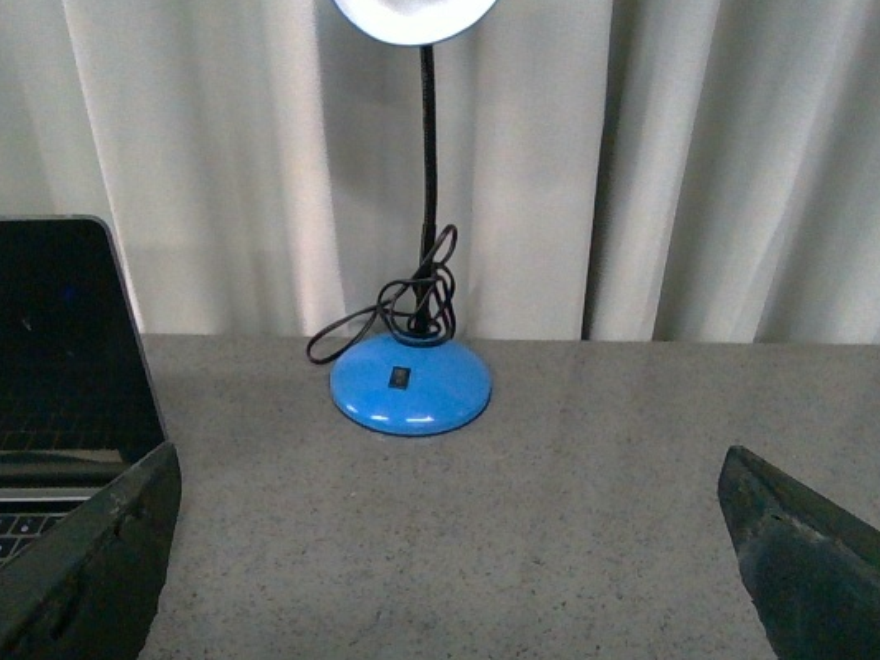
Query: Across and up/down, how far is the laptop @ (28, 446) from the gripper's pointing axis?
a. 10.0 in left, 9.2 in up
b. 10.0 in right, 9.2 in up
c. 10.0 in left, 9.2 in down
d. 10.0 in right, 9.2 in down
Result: c
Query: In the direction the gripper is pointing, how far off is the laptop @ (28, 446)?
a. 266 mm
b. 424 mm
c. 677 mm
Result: a
